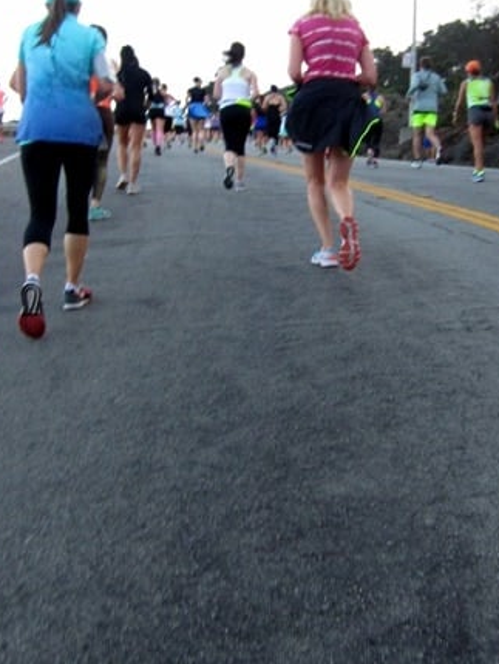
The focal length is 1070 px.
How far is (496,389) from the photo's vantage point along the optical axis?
4327 mm

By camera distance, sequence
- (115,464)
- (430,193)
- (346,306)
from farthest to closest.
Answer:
(430,193), (346,306), (115,464)

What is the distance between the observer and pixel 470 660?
2.30m

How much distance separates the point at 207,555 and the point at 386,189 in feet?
40.2

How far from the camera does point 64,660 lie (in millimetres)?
2407

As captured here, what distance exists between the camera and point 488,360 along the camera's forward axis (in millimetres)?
4789

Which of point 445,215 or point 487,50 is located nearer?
point 445,215

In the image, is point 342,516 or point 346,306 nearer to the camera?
point 342,516

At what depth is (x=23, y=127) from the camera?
617 cm

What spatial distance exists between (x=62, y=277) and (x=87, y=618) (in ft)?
18.0

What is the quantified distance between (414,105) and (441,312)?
1572 cm

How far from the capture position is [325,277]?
7190mm

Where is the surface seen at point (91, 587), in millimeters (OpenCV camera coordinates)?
(-395, 643, 2749)

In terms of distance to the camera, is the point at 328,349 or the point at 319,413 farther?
the point at 328,349

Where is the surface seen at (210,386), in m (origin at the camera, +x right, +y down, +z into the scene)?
(-0.16, 0.23, 4.58)

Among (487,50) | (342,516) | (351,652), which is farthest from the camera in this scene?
(487,50)

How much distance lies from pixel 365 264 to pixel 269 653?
548 centimetres

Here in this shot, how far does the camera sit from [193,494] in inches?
131

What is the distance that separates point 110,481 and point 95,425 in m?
0.68

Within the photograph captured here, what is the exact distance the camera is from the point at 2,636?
254 cm

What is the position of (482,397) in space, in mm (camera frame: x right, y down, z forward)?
(926, 260, 4226)

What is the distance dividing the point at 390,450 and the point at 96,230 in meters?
7.13

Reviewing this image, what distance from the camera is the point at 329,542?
9.57 ft
